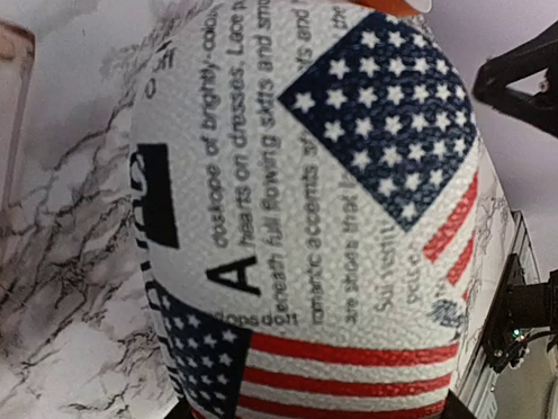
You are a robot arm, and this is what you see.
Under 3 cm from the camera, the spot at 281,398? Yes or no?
No

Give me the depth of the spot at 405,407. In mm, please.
61 mm

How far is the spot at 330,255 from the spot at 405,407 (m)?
0.04 m

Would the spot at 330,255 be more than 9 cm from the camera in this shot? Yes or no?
No

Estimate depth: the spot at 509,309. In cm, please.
43 cm

